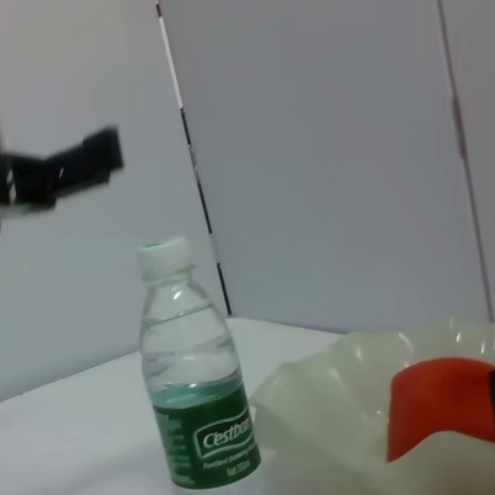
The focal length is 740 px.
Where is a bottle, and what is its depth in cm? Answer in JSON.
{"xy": [189, 356], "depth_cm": 44.2}
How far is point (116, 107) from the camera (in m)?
0.901
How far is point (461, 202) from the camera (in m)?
0.602
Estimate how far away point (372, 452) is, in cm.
50.4
